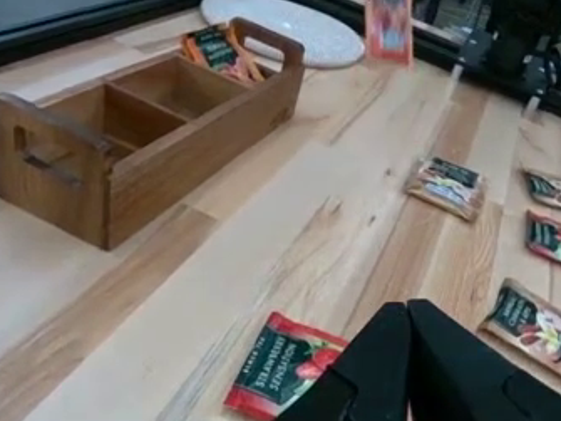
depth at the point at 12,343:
0.259 m
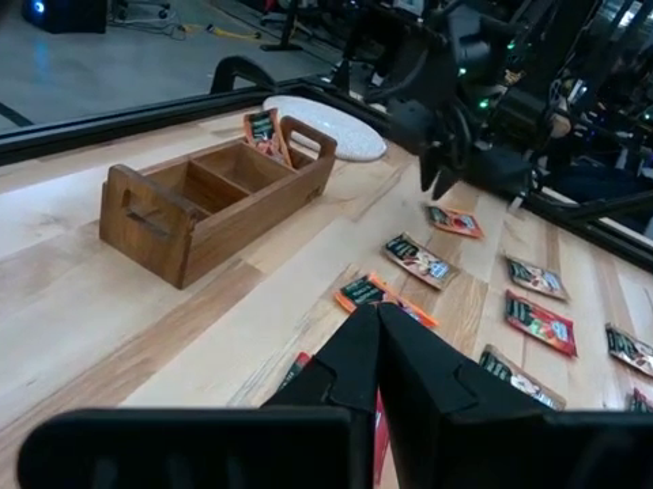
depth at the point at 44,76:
2.394 m
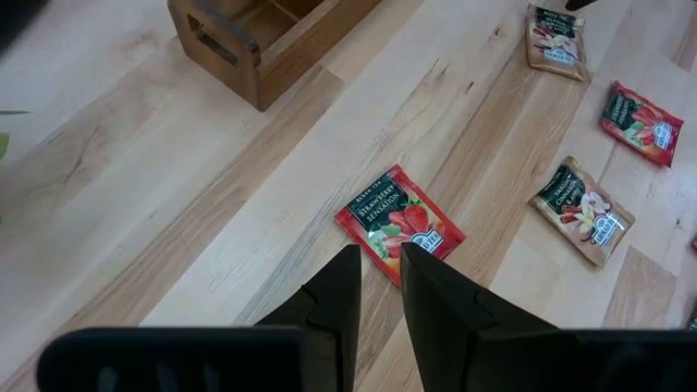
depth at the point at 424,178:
0.274 m
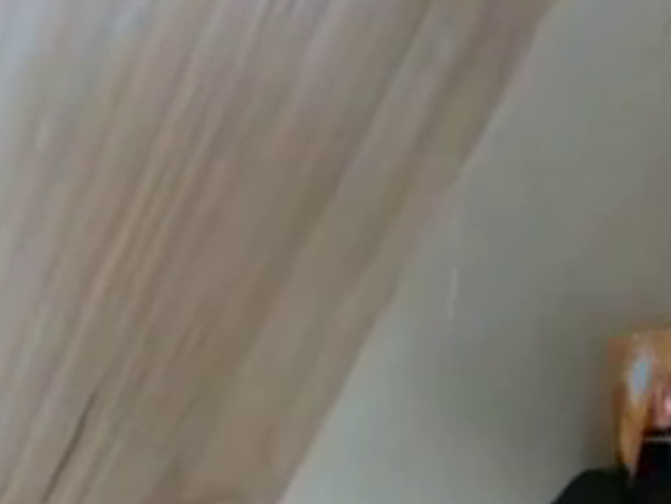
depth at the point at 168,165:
0.100 m
